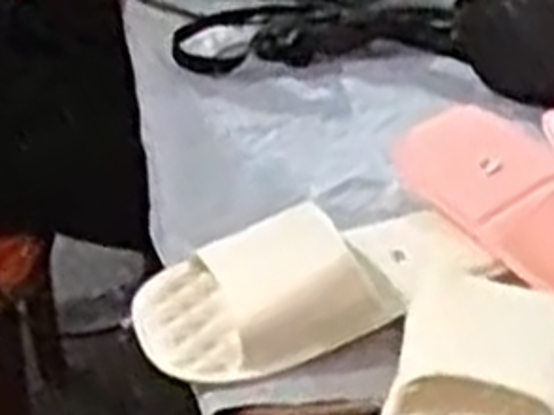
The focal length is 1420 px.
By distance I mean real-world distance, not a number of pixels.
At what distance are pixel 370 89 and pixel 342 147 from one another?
105 millimetres

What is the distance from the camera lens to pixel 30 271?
123.7 centimetres

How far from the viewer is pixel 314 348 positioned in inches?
30.66

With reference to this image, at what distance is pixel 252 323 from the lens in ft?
2.530

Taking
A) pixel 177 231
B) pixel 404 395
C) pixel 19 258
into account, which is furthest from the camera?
pixel 19 258

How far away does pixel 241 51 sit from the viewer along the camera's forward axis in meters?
1.058

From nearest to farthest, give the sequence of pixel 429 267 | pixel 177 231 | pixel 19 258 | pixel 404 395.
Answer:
pixel 404 395 < pixel 429 267 < pixel 177 231 < pixel 19 258

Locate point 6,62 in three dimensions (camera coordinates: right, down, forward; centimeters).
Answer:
(-23.8, -12.7, 127.4)

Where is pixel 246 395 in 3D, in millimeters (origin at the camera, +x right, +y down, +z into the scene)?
(-16, 100, 756)

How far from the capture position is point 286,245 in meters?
0.808

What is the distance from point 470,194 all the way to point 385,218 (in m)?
0.065

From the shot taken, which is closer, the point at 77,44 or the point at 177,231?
the point at 177,231

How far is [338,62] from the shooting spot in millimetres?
1070

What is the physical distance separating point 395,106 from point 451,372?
33.9cm

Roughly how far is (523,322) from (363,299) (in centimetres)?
8.9

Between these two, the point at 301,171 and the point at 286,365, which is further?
the point at 301,171

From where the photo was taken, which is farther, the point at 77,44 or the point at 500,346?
the point at 77,44

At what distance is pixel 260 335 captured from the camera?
2.519ft

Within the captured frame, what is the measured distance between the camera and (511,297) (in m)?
0.779

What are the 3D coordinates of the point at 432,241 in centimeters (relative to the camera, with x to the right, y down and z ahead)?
(9.3, 2.0, 84.1)

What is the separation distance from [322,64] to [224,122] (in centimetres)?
12.9

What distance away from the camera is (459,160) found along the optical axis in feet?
2.917

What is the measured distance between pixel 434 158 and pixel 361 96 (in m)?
0.149
